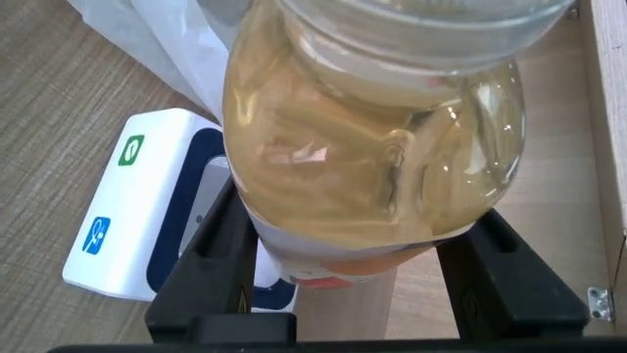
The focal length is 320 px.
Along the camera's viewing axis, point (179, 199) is 0.157 m out.
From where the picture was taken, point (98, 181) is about 0.167 m away.
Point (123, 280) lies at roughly 0.138 m from the camera.
